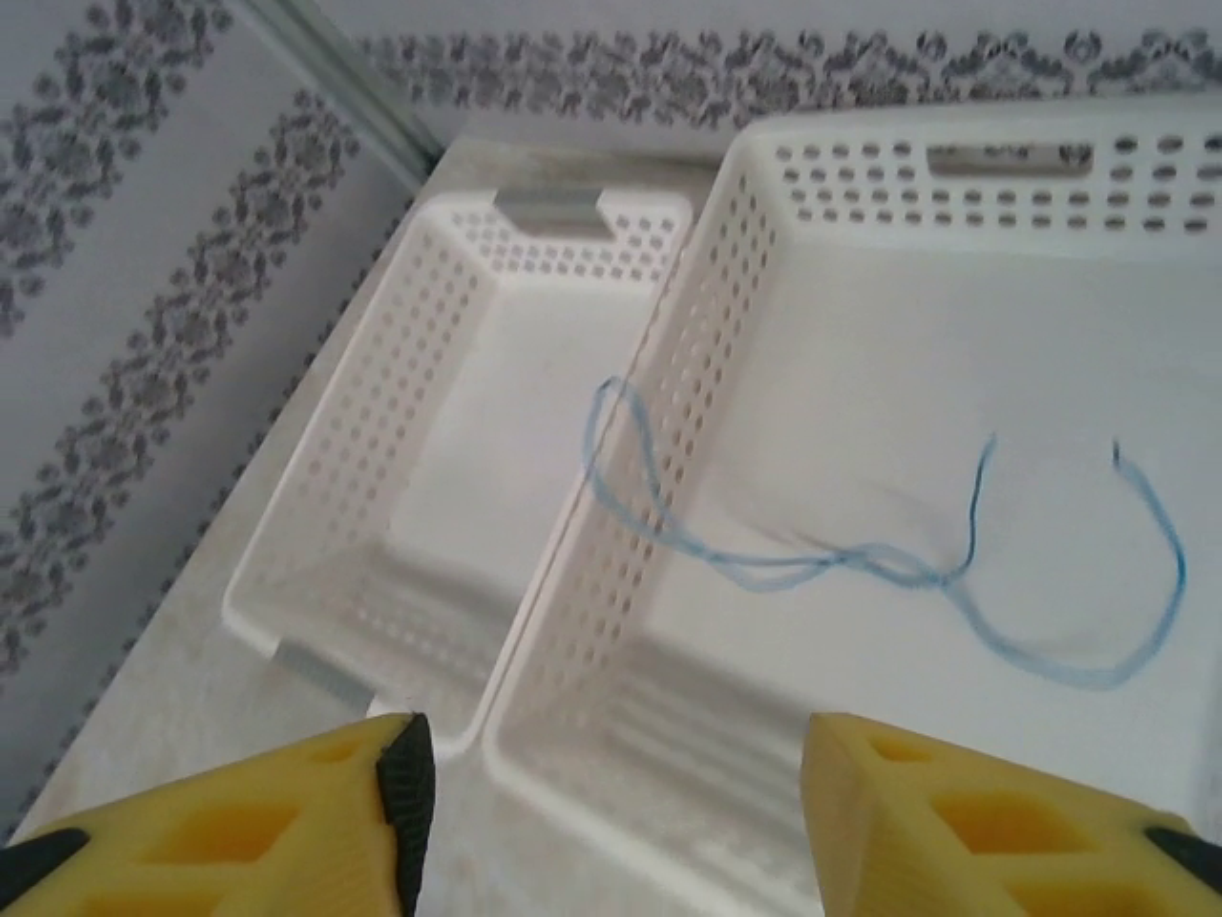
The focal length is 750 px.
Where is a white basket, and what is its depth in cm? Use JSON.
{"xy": [401, 539], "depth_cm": 49.8}
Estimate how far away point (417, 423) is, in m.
0.515
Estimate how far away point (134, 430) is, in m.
0.604
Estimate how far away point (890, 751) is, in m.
0.079
